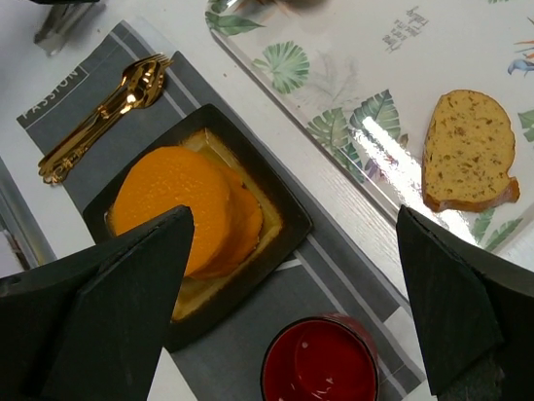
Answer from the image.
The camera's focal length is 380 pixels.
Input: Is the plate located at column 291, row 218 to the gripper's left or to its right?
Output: Left
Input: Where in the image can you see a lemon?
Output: Not in this picture
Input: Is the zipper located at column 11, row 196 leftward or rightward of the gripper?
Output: No zipper in this image
